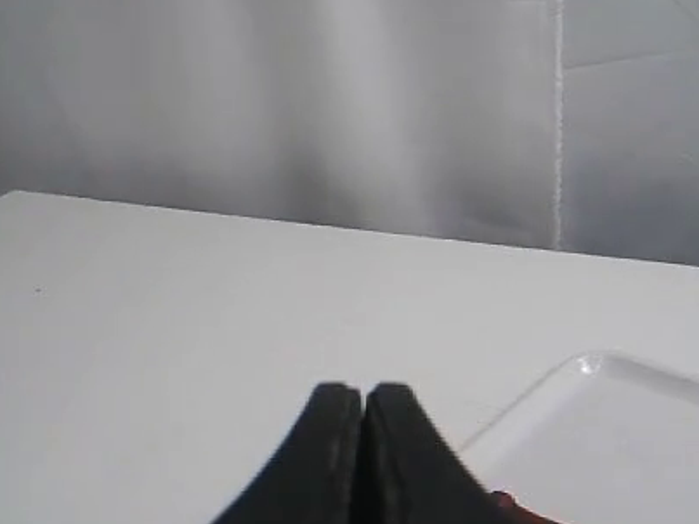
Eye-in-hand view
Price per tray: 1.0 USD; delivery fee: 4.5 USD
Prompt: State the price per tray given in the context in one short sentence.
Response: The price per tray is 1.0 USD.

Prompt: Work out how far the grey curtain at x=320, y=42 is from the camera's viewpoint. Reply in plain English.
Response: 35.6 inches from the camera.

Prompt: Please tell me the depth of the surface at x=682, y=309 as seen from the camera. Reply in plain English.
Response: Estimated at 26.0 inches.

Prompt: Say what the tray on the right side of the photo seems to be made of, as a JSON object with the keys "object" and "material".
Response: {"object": "tray", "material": "plastic"}

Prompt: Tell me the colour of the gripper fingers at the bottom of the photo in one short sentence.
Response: The gripper fingers are black.

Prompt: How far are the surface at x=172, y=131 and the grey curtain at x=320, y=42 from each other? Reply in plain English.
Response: Straight line: 10.5 inches.

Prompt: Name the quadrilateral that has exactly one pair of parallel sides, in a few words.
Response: A trapezoid (or trapezium)

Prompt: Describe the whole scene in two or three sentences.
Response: A mostly bare white table stands in front of a grey sheet-like backdrop with a vertical seam. A pale, shallow tray is partly in view at the lower right, with a bit of something red near its edge. Two dark gripper fingers reach up from the bottom of the view.

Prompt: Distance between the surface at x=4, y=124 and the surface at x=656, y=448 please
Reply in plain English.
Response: ~41.4 inches

